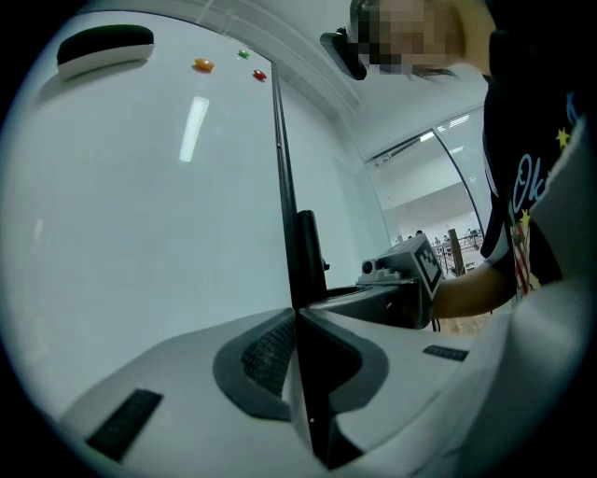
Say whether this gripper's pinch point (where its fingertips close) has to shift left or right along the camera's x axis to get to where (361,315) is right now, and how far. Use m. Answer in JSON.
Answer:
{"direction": "right", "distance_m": 0.048}

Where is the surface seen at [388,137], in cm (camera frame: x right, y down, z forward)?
(120.6, -130.9, 143.1)

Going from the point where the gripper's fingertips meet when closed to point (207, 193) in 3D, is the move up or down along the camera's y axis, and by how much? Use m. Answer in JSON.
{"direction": "up", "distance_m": 0.194}

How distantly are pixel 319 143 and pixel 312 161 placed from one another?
42.0 cm

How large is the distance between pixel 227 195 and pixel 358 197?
147.3 cm

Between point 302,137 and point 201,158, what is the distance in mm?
911

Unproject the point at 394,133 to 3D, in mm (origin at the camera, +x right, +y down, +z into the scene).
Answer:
(1267, -1344, 1371)

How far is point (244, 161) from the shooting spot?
0.55 m

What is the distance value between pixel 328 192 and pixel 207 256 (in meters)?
0.93

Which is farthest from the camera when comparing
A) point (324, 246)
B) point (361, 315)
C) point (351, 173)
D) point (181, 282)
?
point (351, 173)

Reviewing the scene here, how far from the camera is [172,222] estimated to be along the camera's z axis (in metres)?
0.31

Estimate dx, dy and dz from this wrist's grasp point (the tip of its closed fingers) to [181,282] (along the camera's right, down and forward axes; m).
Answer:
(-0.307, 0.066, 0.181)

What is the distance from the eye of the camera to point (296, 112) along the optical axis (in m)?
1.13

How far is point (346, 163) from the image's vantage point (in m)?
1.64

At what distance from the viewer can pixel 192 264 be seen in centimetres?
32.4

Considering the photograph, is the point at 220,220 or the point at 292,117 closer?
the point at 220,220

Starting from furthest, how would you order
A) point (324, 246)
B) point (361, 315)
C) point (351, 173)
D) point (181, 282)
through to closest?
point (351, 173)
point (324, 246)
point (181, 282)
point (361, 315)

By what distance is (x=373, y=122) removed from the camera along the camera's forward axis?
1.55m

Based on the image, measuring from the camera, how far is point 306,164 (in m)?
0.93

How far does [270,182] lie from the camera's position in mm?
626

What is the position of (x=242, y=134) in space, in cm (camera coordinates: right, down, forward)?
(-26.9, -50.2, 57.8)

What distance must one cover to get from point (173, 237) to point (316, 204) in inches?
29.52

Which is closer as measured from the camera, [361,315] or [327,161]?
[361,315]

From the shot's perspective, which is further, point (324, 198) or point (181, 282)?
point (324, 198)

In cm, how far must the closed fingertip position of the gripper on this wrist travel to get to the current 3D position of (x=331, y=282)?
70.5

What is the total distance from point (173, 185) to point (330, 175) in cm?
114.8

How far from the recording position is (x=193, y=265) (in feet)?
1.07
